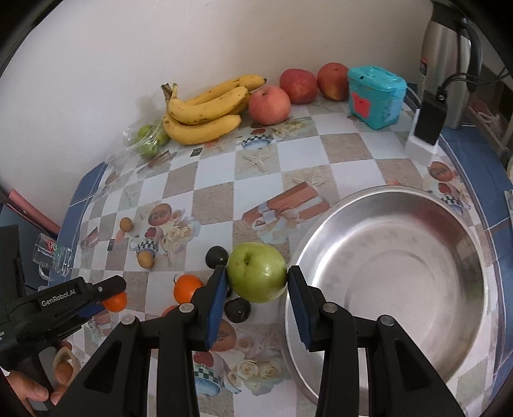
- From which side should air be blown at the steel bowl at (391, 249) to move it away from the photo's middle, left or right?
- Left
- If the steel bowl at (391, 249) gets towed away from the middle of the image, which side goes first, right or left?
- Right
